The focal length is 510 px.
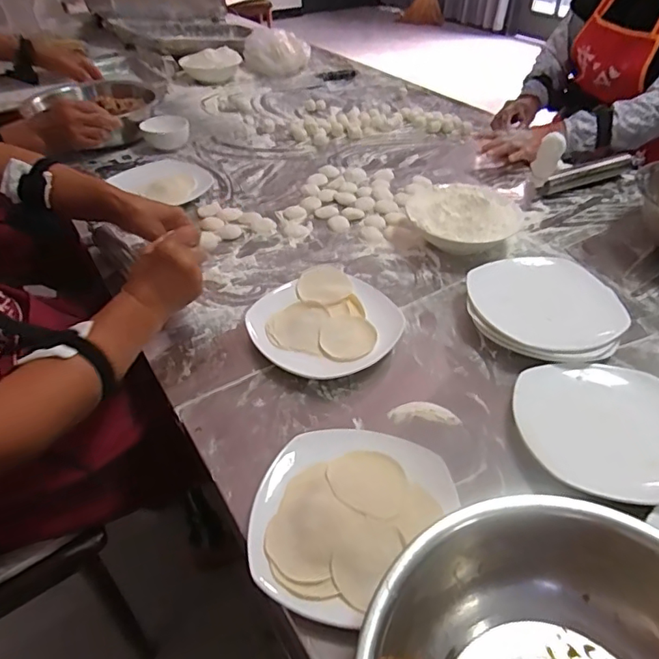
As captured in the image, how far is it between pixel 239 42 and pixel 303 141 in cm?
66.4

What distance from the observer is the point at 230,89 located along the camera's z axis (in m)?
1.34

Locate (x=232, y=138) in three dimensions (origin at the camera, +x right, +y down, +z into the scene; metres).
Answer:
(-0.209, -0.413, 1.109)

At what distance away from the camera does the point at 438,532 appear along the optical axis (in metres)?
0.38

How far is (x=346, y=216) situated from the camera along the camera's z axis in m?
0.86

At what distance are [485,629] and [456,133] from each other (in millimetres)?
1013

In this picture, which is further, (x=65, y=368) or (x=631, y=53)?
(x=631, y=53)

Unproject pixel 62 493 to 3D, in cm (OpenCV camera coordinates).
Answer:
(-29.5, 18.2, 56.6)

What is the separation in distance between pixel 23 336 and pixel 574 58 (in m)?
1.20

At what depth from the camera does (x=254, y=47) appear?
1.47 meters

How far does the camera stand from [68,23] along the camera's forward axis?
1.89 m

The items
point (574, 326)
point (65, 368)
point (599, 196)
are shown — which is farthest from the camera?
point (599, 196)

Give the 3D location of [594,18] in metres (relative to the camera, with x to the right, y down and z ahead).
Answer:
(0.554, -0.651, 1.074)

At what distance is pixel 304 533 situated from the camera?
44.1 centimetres

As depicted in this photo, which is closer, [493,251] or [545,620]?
[545,620]

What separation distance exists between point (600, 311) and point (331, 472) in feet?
1.30

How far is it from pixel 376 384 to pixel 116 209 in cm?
44.6

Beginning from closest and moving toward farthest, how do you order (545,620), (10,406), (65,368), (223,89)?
(545,620)
(10,406)
(65,368)
(223,89)

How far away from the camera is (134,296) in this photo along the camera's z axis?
589 millimetres

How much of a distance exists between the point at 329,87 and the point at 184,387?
3.503 ft

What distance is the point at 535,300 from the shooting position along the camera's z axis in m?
0.67

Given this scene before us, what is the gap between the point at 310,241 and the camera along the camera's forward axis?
812mm

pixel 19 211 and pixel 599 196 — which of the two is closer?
pixel 19 211
